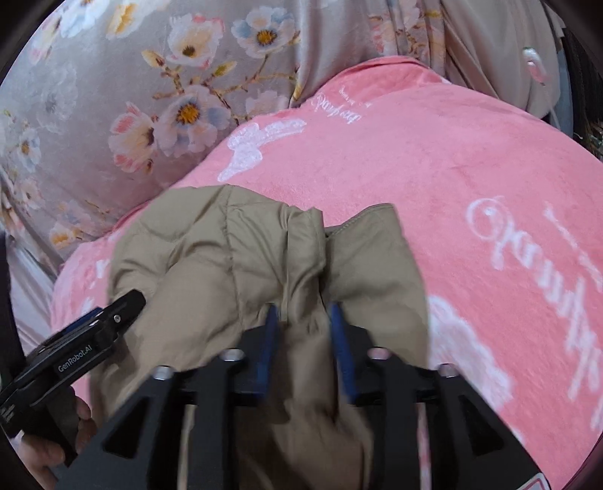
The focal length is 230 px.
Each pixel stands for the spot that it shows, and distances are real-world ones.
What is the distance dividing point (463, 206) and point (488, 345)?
12.8cm

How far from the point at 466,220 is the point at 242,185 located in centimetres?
35.3

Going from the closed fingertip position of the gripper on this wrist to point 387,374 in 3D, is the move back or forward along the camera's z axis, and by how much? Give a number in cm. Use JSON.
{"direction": "back", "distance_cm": 6.6}

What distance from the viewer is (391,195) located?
0.736ft

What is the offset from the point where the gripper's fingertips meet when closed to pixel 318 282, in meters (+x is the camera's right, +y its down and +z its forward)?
(0.009, -0.018, 0.015)

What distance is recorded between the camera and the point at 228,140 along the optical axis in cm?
62.4

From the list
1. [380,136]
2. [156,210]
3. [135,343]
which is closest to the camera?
[135,343]

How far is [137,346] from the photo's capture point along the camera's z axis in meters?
0.115

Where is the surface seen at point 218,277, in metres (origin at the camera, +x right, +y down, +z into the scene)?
(-0.054, 0.016, 0.142)

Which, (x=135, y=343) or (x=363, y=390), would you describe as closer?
(x=363, y=390)

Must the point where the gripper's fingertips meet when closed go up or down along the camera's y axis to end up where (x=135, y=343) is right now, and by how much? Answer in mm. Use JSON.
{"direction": "down", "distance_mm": 24}

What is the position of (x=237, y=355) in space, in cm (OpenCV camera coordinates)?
(-2.3, 3.6, 7.3)

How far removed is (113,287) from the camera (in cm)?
17.8

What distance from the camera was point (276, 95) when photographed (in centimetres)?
57.8

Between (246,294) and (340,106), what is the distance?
1.874 feet

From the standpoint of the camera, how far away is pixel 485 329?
0.109m

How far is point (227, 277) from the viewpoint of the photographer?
0.143 meters

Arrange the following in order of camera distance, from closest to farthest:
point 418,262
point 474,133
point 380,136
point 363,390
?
point 363,390 → point 418,262 → point 474,133 → point 380,136

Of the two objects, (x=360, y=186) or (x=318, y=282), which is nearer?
(x=318, y=282)

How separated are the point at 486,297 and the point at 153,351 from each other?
0.219 meters

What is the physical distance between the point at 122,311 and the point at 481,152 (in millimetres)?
399

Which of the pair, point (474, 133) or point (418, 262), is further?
point (474, 133)

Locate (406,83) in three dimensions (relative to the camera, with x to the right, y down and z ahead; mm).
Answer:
(278, -454, 457)

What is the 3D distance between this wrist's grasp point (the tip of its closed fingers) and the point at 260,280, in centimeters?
3.5

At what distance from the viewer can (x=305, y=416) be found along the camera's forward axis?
8.8cm

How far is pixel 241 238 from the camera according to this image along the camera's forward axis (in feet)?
0.512

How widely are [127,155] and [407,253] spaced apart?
754 millimetres
